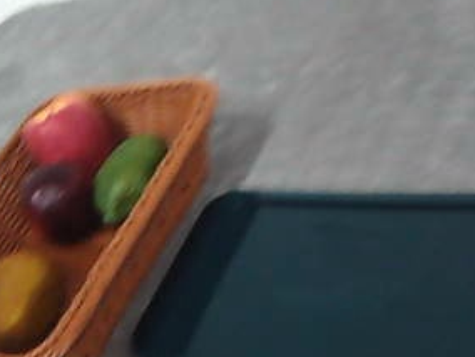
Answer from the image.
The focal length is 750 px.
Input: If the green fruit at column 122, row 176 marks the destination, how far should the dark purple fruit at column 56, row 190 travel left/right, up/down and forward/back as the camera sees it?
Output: 5.1 cm right, 0.8 cm up, 1.5 cm back
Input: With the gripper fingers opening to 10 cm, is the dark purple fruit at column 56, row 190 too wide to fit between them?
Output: no
